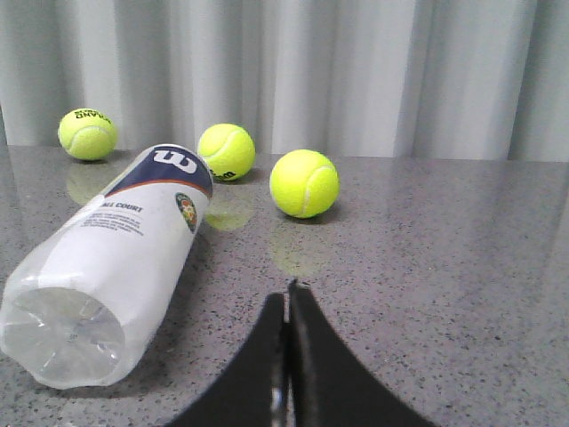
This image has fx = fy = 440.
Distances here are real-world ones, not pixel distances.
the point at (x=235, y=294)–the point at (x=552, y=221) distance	13.6 inches
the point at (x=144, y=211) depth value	9.9 inches
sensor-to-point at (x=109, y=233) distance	8.8 inches
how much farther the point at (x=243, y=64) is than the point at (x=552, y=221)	7.5 inches
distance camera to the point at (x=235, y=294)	11.8 inches
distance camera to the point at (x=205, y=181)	13.2 inches
